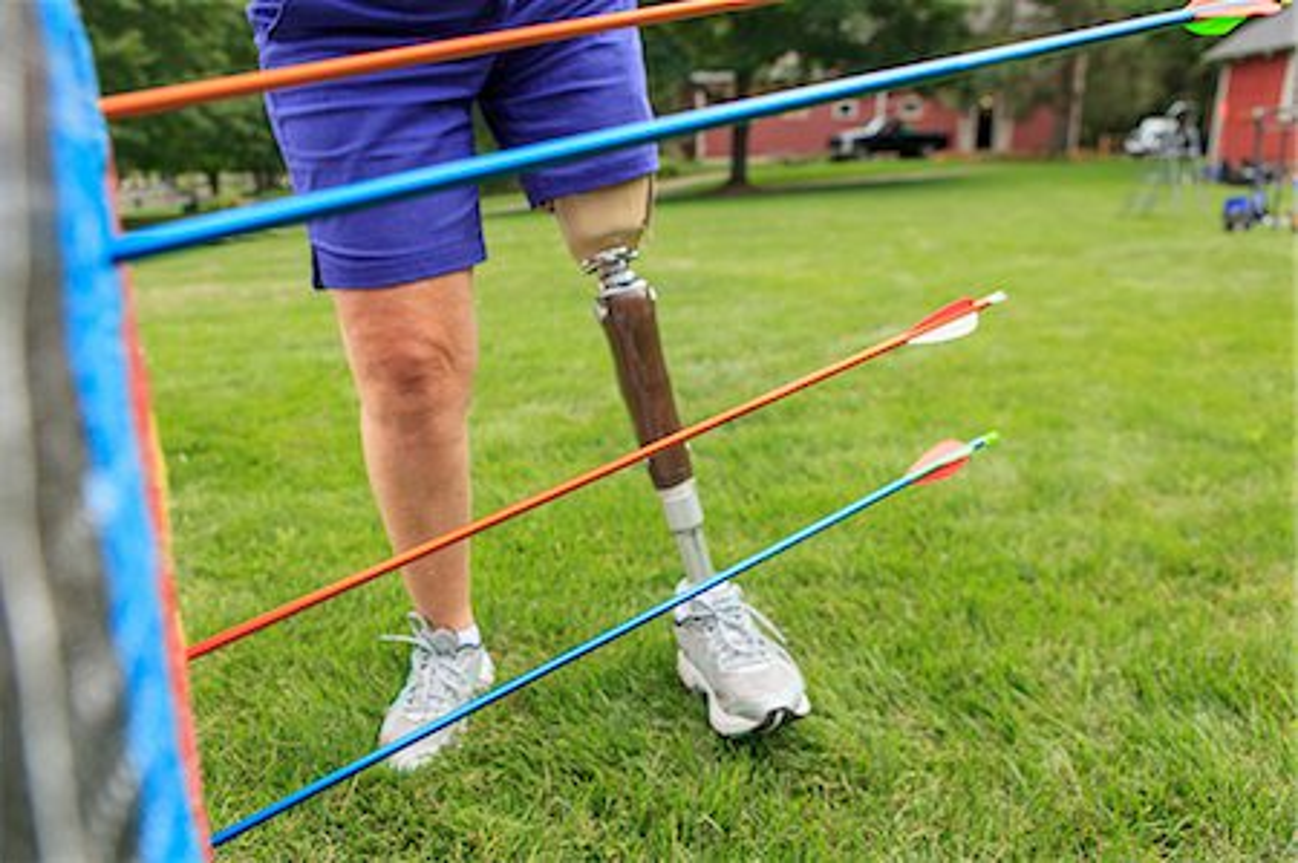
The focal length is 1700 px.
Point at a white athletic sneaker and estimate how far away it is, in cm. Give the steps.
Location: (434, 691)
Edges: (402, 769), (454, 633)
Size in pixels = sqrt((454 - 402)^2 + (769 - 633)^2) = 146 px
True size: about 14.3 cm
Distance from the camera = focal length * true size / size in pixels = 1700 * 14.3 / 146 = 166.5 cm
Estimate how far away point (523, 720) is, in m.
1.70
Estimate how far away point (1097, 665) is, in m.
1.78
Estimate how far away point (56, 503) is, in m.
0.94
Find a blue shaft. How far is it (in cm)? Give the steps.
Location: (581, 650)
Edges: (212, 841), (990, 437)
Size in pixels = sqrt((990 - 212)^2 + (841 - 437)^2) = 877 px
True size: about 66.0 cm
Distance from the camera = focal length * true size / size in pixels = 1700 * 66.0 / 877 = 127.9 cm
